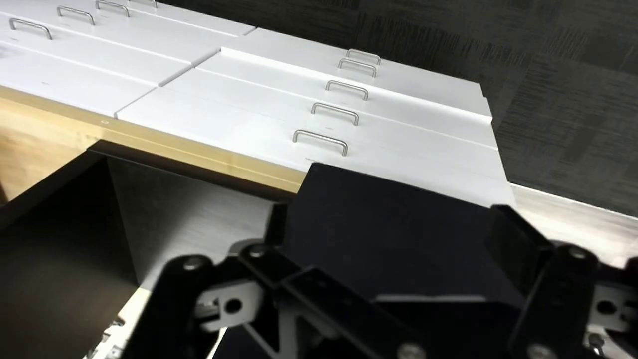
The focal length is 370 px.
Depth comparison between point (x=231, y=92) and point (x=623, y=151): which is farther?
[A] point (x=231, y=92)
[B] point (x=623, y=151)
[B] point (x=623, y=151)
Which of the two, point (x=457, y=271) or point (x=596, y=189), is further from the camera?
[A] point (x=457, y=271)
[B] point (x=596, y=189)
[B] point (x=596, y=189)
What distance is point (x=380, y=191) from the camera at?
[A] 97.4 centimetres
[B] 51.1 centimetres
[B] 51.1 centimetres
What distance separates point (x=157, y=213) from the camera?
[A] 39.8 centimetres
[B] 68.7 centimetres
[B] 68.7 centimetres
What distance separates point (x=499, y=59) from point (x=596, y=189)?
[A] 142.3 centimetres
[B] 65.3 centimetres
[B] 65.3 centimetres
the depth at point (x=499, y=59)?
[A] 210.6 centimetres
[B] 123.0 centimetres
[B] 123.0 centimetres
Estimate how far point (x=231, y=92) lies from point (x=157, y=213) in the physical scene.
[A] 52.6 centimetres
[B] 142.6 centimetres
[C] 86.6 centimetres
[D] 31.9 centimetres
[D] 31.9 centimetres
